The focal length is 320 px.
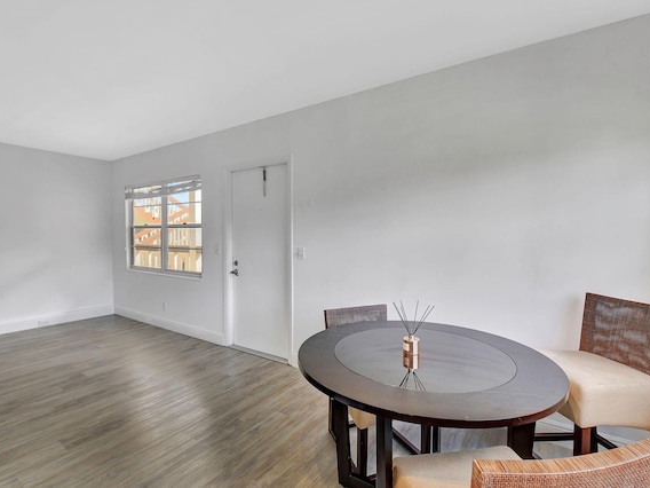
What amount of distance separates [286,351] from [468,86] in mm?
2864

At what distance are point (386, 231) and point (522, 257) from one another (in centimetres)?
97

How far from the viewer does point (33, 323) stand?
4.45 meters

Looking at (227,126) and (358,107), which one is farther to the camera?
(227,126)

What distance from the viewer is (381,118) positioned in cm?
260

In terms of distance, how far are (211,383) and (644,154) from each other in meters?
3.49

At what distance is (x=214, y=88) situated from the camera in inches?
104

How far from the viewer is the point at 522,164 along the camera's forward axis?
2082 millimetres

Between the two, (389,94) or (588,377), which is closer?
(588,377)

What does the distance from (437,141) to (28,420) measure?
359 cm

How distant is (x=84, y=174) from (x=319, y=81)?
14.5 ft

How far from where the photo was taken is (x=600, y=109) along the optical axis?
1.88 meters

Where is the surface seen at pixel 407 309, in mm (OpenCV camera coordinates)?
(658, 520, 2498)

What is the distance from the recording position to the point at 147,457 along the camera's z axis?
6.19 ft

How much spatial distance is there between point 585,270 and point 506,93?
1255 mm

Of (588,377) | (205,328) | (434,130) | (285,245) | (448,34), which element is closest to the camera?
(588,377)

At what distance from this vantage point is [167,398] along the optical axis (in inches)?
102

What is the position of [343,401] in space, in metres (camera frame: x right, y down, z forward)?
(0.07, 0.55, 1.10)

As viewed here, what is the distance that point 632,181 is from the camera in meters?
1.81

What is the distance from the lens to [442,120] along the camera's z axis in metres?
2.34

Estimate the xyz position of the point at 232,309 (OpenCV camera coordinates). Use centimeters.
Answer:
(-109, 78, 375)

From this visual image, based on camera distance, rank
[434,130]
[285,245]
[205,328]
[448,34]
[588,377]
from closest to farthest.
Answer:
1. [588,377]
2. [448,34]
3. [434,130]
4. [285,245]
5. [205,328]

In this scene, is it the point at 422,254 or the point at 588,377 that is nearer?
the point at 588,377
